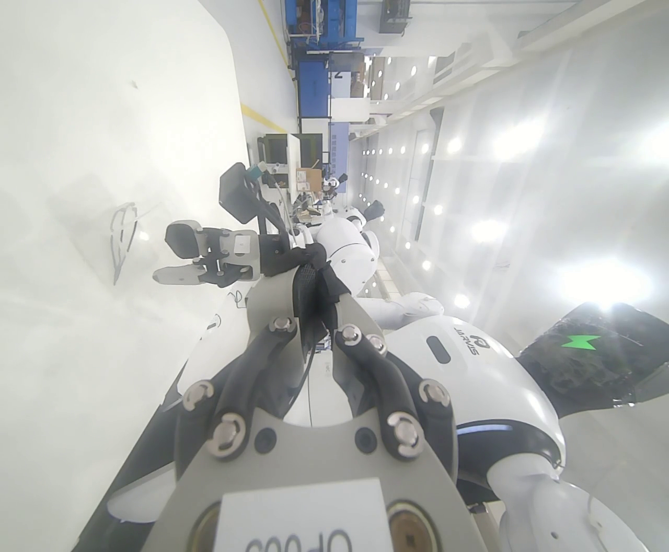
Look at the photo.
In this image, the depth of the box located at (103,230) is roughly 269 millimetres.
Measured from the camera, the surface at (266,105) is 3388 millimetres away.
Measured from the camera, the surface at (138,404) is 315 millimetres away.
